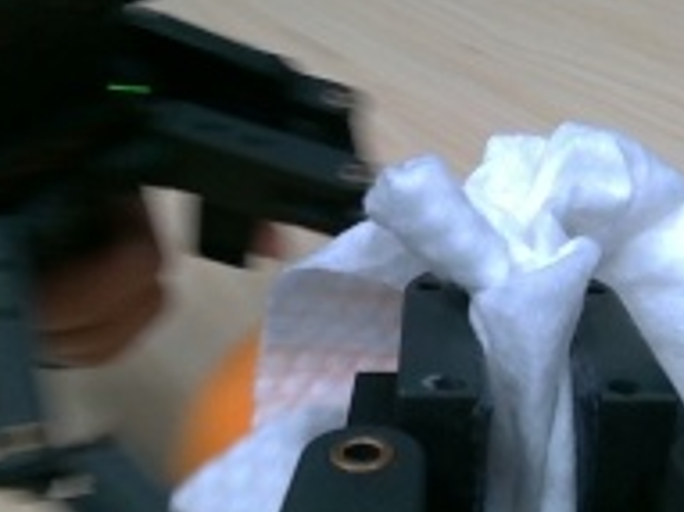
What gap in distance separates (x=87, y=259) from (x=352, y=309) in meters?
0.093

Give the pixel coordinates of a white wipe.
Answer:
(564, 227)

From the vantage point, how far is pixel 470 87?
0.405 metres

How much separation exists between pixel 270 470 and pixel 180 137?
8.2cm

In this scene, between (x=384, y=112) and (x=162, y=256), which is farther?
(x=384, y=112)

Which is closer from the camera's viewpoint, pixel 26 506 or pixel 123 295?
pixel 123 295

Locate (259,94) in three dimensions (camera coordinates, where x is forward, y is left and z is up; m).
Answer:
(0.187, 0.019, 0.038)

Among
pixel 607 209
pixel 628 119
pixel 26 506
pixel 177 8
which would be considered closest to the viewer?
pixel 607 209

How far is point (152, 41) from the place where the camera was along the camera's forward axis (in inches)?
7.14

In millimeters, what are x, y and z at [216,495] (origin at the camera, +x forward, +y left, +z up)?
(106, 16, -32)

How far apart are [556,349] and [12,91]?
0.123m

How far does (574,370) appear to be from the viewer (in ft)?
0.273

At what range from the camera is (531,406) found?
8.3cm

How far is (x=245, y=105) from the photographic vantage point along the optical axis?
18.8 cm

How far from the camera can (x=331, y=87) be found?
191 mm

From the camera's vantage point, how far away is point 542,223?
0.335 feet

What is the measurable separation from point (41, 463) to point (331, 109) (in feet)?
0.324

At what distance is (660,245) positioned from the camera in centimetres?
11.0
